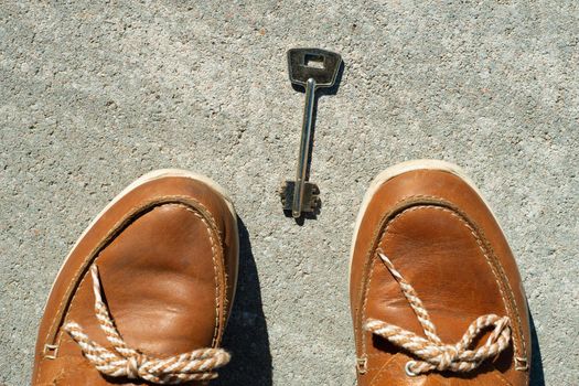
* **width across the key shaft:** 0.5 cm
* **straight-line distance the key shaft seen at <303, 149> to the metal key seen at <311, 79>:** 3.8 cm
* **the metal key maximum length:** 9.3 cm
